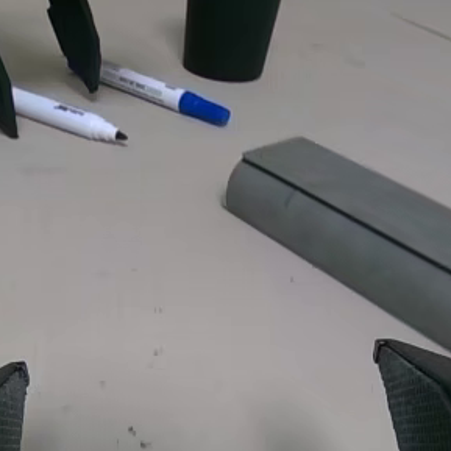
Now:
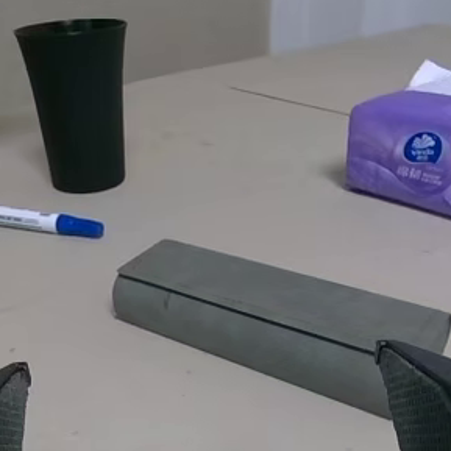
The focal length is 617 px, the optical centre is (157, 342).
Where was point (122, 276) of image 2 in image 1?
[245, 162]
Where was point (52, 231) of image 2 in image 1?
[173, 108]
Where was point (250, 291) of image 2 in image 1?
[388, 210]
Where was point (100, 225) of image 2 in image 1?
[227, 112]
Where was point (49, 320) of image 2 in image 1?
[152, 192]
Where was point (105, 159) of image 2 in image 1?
[245, 53]
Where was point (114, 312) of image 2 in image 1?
[224, 202]
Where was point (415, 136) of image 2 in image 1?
out of view
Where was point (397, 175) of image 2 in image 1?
out of view
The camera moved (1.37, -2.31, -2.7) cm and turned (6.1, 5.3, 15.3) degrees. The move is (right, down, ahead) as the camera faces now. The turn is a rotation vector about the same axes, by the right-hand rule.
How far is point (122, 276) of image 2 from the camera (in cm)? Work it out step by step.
In image 1: (245, 162)
Lens distortion: small
Corrected for the turn = (245, 162) rotated by (-6.1, -5.3, -15.3) degrees = (146, 223)
Parallax in y = 223 - 276 = -53 px
Pixels from centre = 223 - 342 = -119 px
Depth = (focal length × move down - pixels from centre × move ahead) / parallax = (617 × (-2.31) - (-119) × (-2.7)) / (-53) = (-1425.27 - 321.3) / (-53) = -1746.57 / (-53) = 33.0 cm
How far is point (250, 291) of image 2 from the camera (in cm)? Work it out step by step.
In image 1: (388, 210)
Lens distortion: small
Corrected for the turn = (388, 210) rotated by (-6.1, -5.3, -15.3) degrees = (289, 233)
Parallax in y = 233 - 291 = -58 px
Pixels from centre = 233 - 342 = -109 px
Depth = (focal length × move down - pixels from centre × move ahead) / parallax = (617 × (-2.31) - (-109) × (-2.7)) / (-58) = (-1425.27 - 294.3) / (-58) = -1719.57 / (-58) = 29.6 cm
